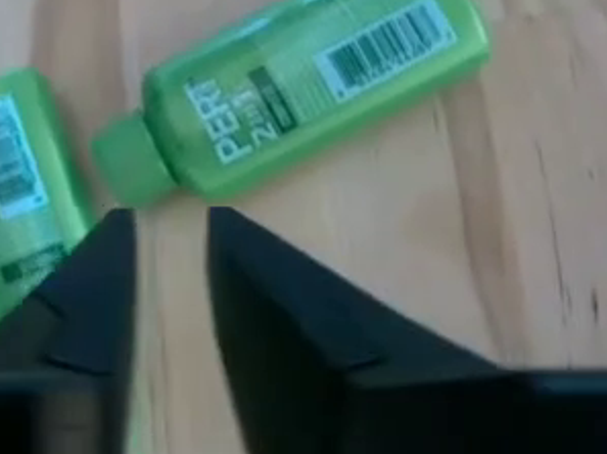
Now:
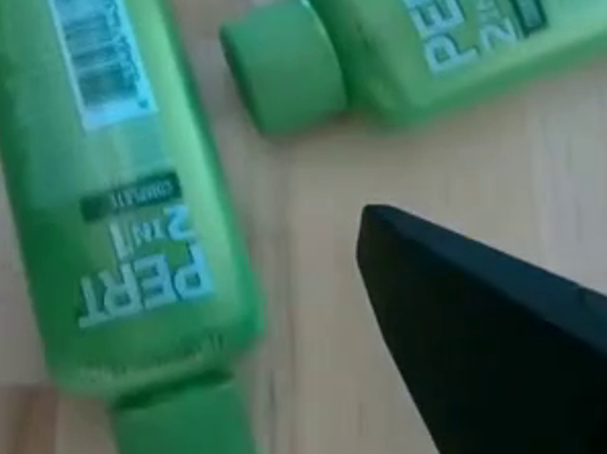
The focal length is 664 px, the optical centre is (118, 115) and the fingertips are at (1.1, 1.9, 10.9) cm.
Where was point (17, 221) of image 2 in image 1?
out of view
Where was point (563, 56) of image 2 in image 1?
[312, 142]
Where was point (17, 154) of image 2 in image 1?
out of view
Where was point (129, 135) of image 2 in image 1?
[29, 222]
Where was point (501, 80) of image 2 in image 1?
[270, 164]
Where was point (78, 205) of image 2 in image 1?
out of view
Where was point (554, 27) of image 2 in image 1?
[301, 126]
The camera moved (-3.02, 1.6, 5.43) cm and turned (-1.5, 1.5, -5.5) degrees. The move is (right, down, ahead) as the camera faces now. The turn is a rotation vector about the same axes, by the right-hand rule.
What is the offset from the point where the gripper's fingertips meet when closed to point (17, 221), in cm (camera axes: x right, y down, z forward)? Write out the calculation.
In image 1: out of view, so can't triangulate
Estimated depth ≈ 11.1 cm
Right of the camera = (x − centre x) × depth / focal length = (17 − 118) × 11.1 / 664 = -1.7 cm
Down from the camera = (y − centre y) × depth / focal length = (221 − 115) × 11.1 / 664 = 1.8 cm
Offset = (right, down, depth) − fingertips = (-1.7, 1.8, 11.1) − (1.1, 1.9, 10.9) = (-2.8, -0.1, 0.2) cm
Between the fingers? maybe
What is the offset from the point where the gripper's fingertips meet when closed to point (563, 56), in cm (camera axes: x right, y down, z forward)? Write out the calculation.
In image 1: (312, 142)
Lens distortion: small
Corrected for the turn = (312, 142) rotated by (1.5, -1.5, 5.5) degrees = (290, 142)
Disparity in x = 290 − 563 = -273 px
Pixels from centre = 290 − 118 = 172 px
Depth = (focal length × move right − pixels from centre × move ahead) / disparity = (664 × (-3.02) − 172 × 5.43) / (-273) = (-2005.28 − 933.96) / (-273) = -2939.24 / (-273) = 10.8 cm
Right of the camera = (x − centre x) × depth / focal length = (563 − 118) × 10.8 / 664 = 7.2 cm
Down from the camera = (y − centre y) × depth / focal length = (56 − 115) × 10.8 / 664 = -1.0 cm
Offset = (right, down, depth) − fingertips = (7.2, -1.0, 10.8) − (1.1, 1.9, 10.9) = (6.1, -2.9, -0.1) cm
Between the fingers? no
